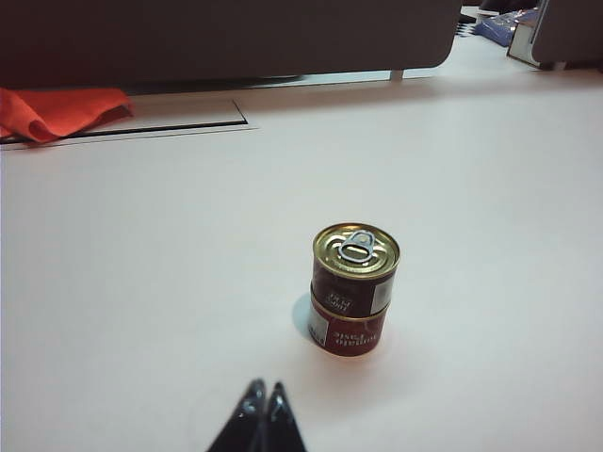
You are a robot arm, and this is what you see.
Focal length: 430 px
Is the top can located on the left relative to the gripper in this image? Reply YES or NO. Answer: NO
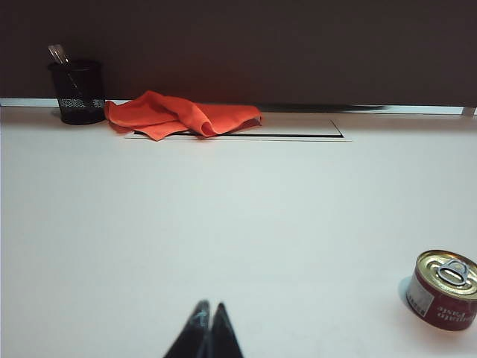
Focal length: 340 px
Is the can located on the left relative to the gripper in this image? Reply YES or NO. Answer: NO
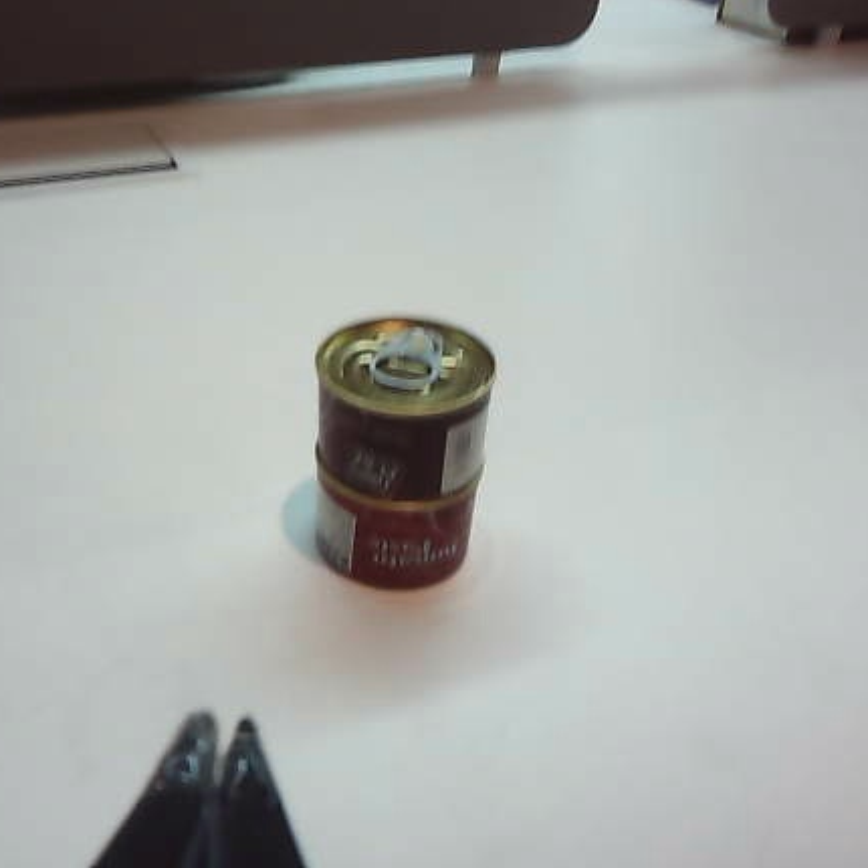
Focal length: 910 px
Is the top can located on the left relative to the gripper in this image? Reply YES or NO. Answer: NO
